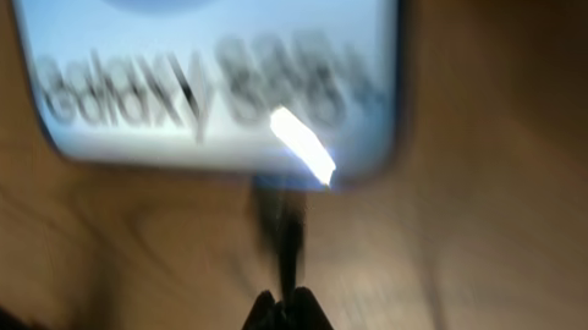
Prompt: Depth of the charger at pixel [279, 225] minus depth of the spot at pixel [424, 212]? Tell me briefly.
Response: Roughly 4 centimetres farther from the camera.

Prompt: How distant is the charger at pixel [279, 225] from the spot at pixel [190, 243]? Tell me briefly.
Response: approx 8 centimetres

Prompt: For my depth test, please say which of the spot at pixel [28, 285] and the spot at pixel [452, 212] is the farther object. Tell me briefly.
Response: The spot at pixel [28, 285].

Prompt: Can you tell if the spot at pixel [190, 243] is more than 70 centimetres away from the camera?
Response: No.

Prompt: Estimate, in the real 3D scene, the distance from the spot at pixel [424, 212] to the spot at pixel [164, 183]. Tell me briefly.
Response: Around 21 centimetres, point to point.

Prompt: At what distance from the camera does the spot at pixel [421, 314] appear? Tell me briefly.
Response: Around 24 centimetres.

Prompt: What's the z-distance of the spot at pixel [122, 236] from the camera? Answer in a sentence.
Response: I'd estimate 35 centimetres.

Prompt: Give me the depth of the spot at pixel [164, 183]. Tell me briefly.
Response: Roughly 33 centimetres.

